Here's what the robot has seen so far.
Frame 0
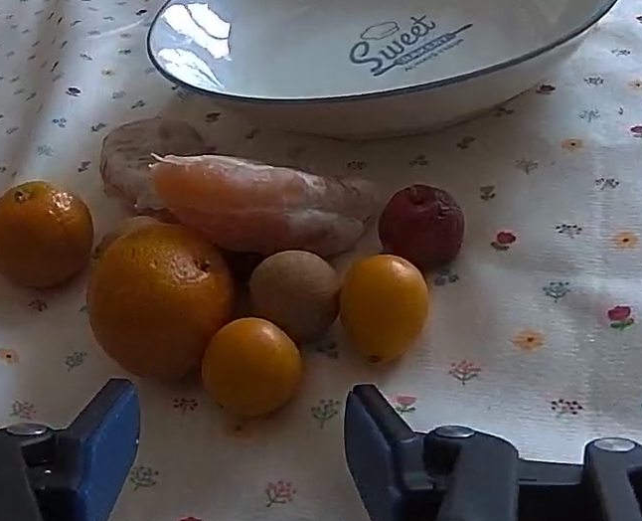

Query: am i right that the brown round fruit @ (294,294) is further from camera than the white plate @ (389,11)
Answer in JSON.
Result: {"estimate": false}
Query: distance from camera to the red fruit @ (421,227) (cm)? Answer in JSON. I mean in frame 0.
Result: {"estimate_cm": 21.0}
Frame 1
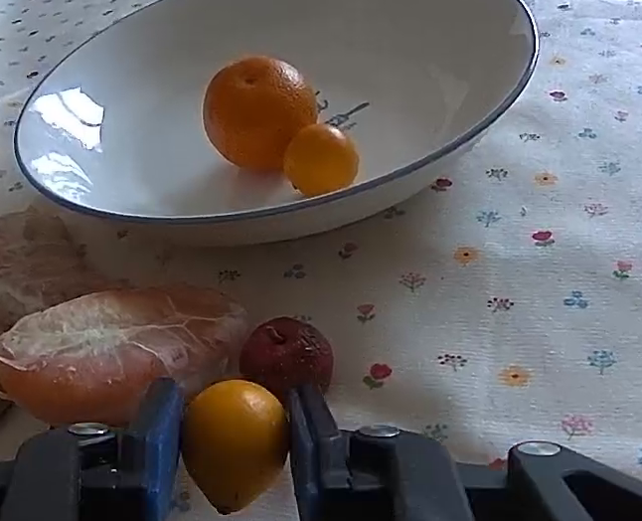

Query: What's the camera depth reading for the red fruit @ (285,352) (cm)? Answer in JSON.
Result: {"estimate_cm": 19.1}
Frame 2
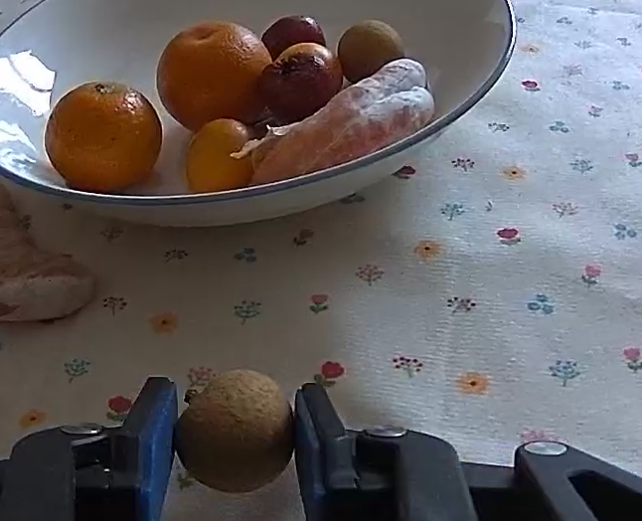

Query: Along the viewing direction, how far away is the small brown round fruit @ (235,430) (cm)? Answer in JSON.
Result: {"estimate_cm": 12.2}
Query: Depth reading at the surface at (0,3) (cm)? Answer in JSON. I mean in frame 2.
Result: {"estimate_cm": 41.4}
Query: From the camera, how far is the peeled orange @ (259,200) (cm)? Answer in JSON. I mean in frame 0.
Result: {"estimate_cm": 20.4}
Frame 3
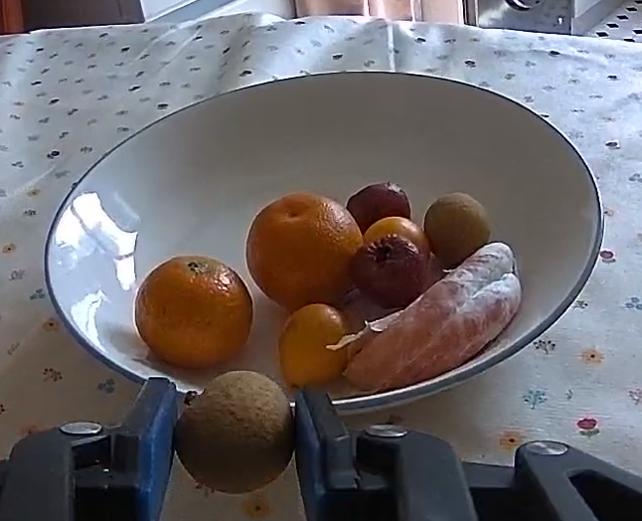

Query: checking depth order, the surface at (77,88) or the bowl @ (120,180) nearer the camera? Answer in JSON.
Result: {"estimate": "bowl @ (120,180)"}
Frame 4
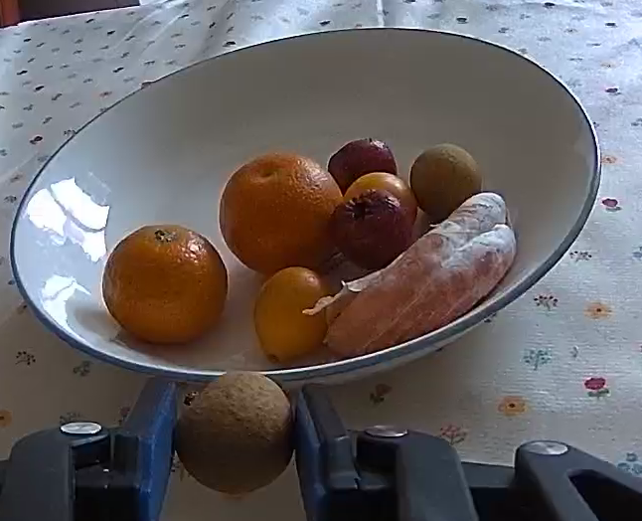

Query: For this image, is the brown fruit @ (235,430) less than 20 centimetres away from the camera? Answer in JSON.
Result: {"estimate": true}
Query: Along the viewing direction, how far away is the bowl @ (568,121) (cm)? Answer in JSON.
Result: {"estimate_cm": 24.6}
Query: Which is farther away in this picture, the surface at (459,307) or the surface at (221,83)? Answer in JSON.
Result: {"estimate": "surface at (221,83)"}
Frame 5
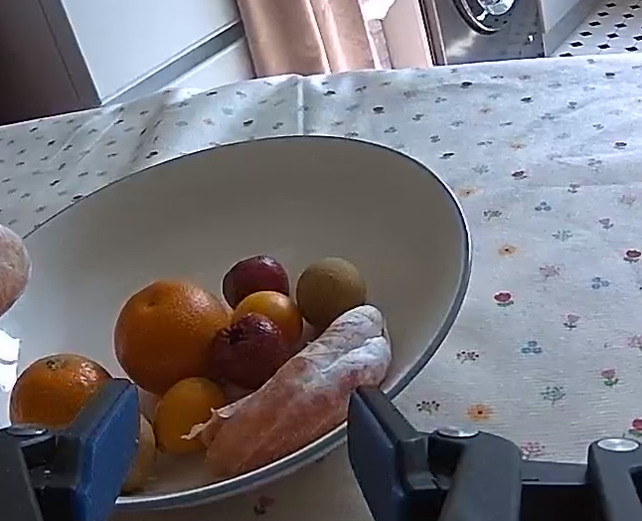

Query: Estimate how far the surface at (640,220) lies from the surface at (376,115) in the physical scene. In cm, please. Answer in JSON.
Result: {"estimate_cm": 18.8}
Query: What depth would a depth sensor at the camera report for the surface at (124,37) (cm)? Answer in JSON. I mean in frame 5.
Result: {"estimate_cm": 105.7}
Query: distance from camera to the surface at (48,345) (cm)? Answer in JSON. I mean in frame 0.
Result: {"estimate_cm": 22.9}
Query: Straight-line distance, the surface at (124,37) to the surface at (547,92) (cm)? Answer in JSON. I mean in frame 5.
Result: {"estimate_cm": 81.3}
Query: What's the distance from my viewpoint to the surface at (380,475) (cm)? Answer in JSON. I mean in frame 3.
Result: {"estimate_cm": 10.0}
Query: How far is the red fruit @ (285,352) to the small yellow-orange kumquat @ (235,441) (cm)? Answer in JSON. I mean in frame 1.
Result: {"estimate_cm": 7.2}
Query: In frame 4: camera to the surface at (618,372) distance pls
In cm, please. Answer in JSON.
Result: {"estimate_cm": 20.6}
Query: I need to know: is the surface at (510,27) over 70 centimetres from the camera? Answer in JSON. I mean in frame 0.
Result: {"estimate": false}
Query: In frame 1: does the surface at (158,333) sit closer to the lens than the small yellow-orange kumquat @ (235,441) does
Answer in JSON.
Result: {"estimate": false}
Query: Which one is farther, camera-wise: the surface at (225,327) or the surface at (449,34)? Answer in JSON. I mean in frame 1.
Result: {"estimate": "surface at (449,34)"}
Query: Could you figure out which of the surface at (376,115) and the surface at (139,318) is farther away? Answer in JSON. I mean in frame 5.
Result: {"estimate": "surface at (376,115)"}
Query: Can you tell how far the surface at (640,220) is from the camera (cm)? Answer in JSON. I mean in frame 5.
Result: {"estimate_cm": 29.0}
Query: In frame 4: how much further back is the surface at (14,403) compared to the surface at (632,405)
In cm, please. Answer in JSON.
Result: {"estimate_cm": 3.9}
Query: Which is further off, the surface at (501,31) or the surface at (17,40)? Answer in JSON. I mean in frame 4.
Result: {"estimate": "surface at (17,40)"}
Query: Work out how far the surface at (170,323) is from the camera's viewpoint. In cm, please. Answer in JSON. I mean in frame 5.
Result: {"estimate_cm": 24.3}
